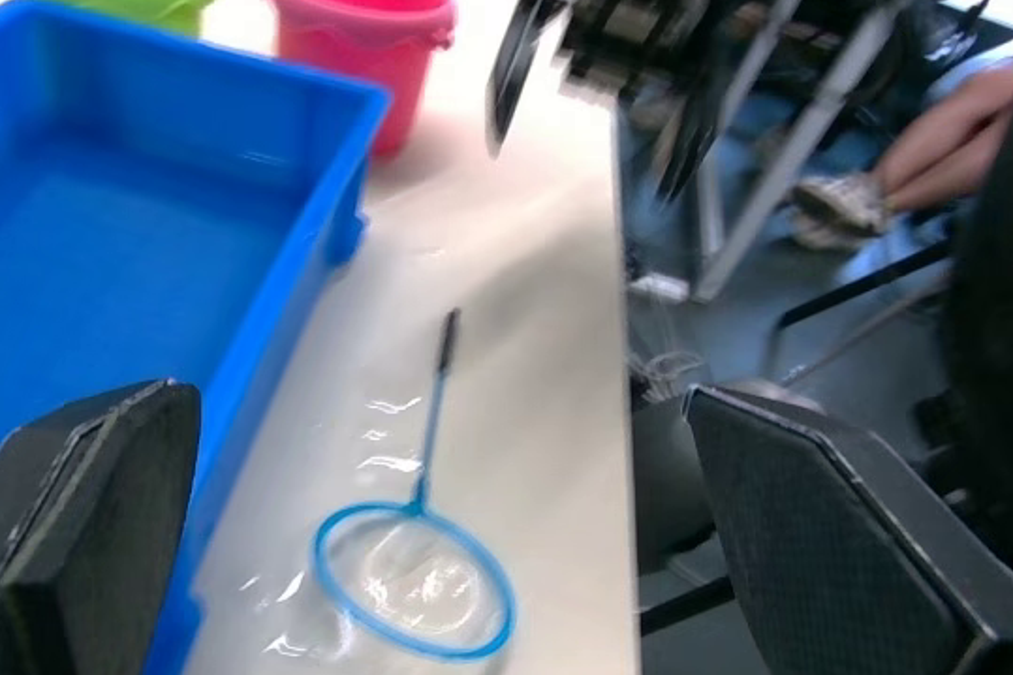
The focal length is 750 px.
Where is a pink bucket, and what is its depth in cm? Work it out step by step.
Pixel: (363, 14)
Edge pixels: (275, 3), (425, 73)
Size in the image = sqrt((425 - 275)^2 + (73 - 3)^2) = 166 px
Physical size ≈ 9.7 cm
Distance from the camera = focal length * physical size / size in the image = 750 * 9.7 / 166 = 43.8 cm
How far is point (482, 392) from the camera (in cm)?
34.4
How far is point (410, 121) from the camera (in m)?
0.461
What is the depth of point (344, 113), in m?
0.363
